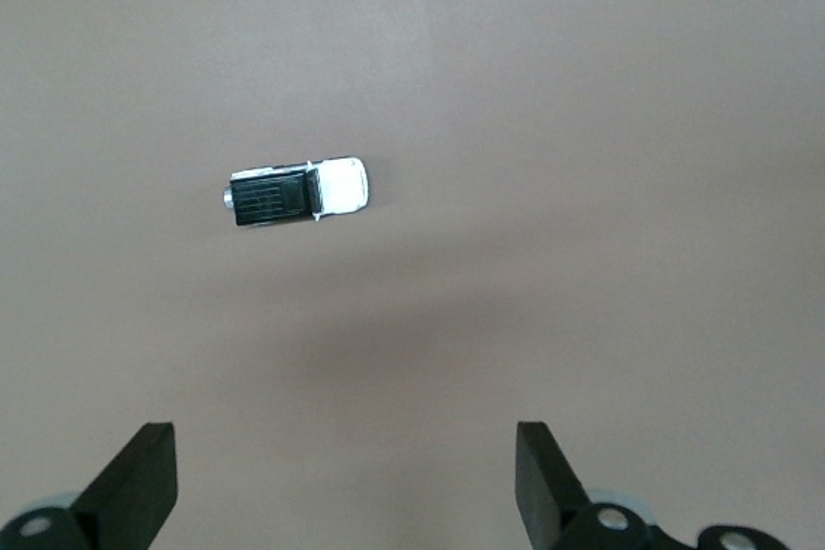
[INFO] the jeep seen at (298, 193) horizontal side vs hand: left
[INFO] the jeep seen at (298, 193) up/down offset (gripper frame) (centimeters): up: 5.0
[INFO] gripper advance to level with the jeep seen at (298, 193) (centimeters): 36.8
